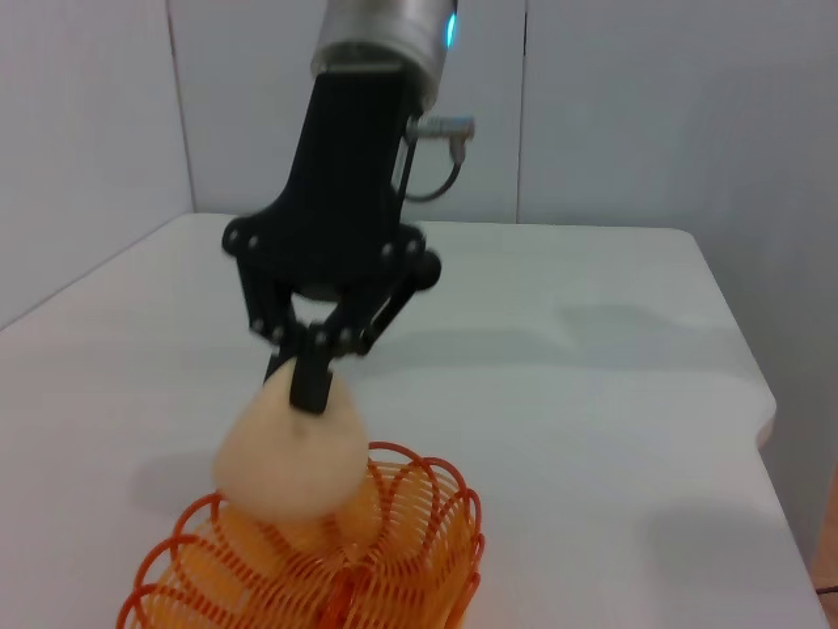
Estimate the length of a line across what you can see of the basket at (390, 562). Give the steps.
Real size ≈ 13.6 cm
Edge pixels: (172, 535), (482, 535)
Size in the image = 482 - 172 = 310 px
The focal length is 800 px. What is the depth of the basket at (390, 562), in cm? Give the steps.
Distance = focal length × real size / size in the image = 800 × 13.6 / 310 = 35.1 cm
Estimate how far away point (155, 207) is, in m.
0.85
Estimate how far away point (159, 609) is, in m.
0.31
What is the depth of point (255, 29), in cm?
83.2
